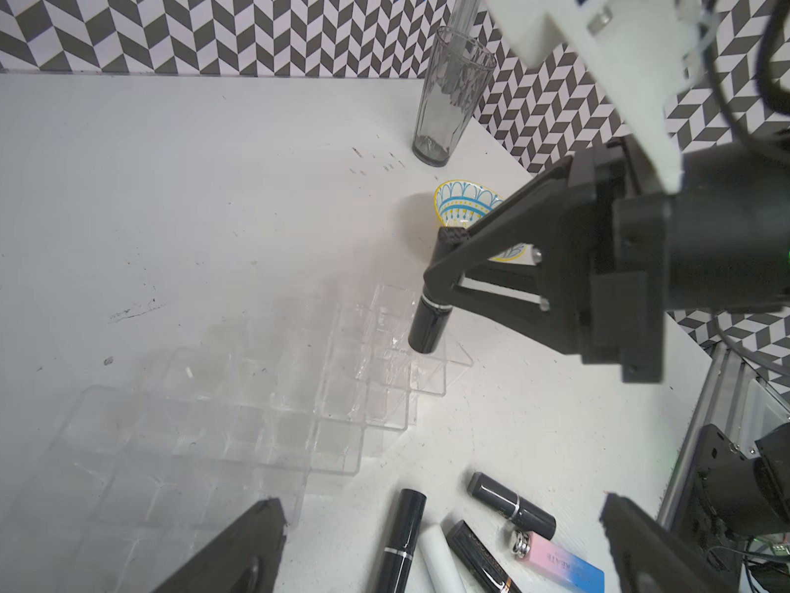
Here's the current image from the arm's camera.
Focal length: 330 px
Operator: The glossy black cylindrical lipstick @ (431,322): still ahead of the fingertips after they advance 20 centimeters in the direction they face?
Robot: No
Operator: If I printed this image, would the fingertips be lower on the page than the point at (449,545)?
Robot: No
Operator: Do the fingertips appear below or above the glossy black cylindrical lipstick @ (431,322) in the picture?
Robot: Below
